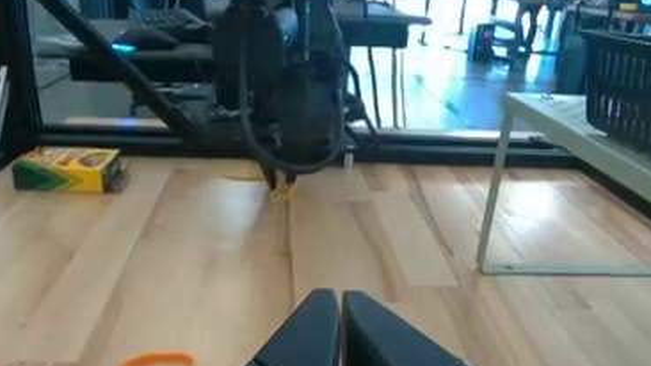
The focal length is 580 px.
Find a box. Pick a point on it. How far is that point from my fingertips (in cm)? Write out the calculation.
Where the fingertips would meet: at (349, 314), depth: about 10.9 cm
Box: at (54, 167), depth: about 61.2 cm
Ahead = object depth - fingertip depth = 61.2 - 10.9 = 50.3 cm
Right of the fingertips: about -26.5 cm
Down from the fingertips: about -7.0 cm
Total distance = sqrt(ahead^2 + right^2 + down^2) = sqrt(50.3^2 + (-26.5)^2 + (-7.0)^2) = 57.3 cm
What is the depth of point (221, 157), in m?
0.744
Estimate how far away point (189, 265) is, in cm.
48.3
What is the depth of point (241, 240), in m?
0.530
